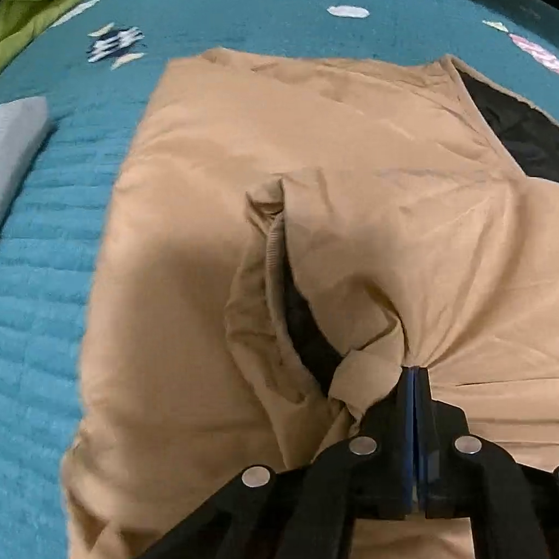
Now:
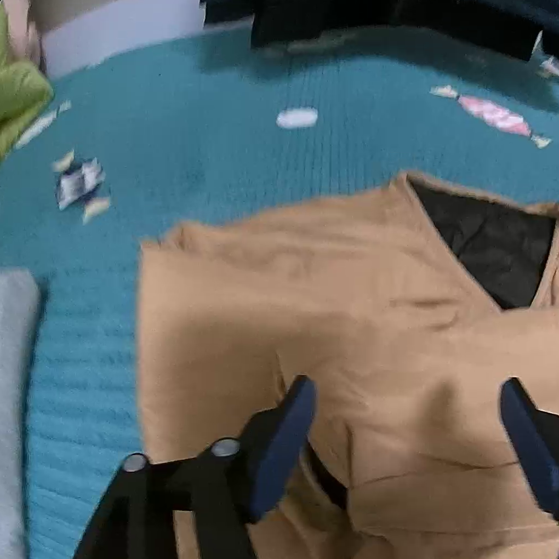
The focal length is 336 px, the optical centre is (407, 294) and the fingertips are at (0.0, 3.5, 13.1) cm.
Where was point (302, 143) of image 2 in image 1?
[350, 30]
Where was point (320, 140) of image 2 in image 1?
[368, 30]
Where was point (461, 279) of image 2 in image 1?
[496, 147]
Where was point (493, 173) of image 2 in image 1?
[534, 96]
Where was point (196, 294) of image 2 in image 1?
[218, 89]
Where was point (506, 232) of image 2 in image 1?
[543, 135]
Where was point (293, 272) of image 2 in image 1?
[326, 92]
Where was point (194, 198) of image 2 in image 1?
[232, 46]
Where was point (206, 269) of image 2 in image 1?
[234, 75]
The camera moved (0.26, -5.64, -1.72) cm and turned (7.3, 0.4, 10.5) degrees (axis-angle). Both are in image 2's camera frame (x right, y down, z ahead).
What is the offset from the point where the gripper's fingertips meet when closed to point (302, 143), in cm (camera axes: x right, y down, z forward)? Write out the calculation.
In image 1: (350, 30)
Lens distortion: too large to triangulate
Estimated depth ~ 27.6 cm
Right of the camera ~ -9.7 cm
Down from the camera ~ -13.9 cm
From the fingertips = (right, down, depth) - fingertips = (-9.7, -13.9, 27.6) - (0.0, 3.5, 13.1) = (-9.7, -17.4, 14.5) cm
If I closed now, would that point be between the fingertips? no
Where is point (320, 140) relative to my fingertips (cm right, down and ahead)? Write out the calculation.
In image 1: (368, 30)
Lens distortion: too large to triangulate
Estimated depth ~ 28.2 cm
Right of the camera ~ -8.1 cm
Down from the camera ~ -14.4 cm
From the fingertips = (right, down, depth) - fingertips = (-8.1, -14.4, 28.2) - (0.0, 3.5, 13.1) = (-8.1, -17.9, 15.1) cm
If I closed now, would that point be between the fingertips? no
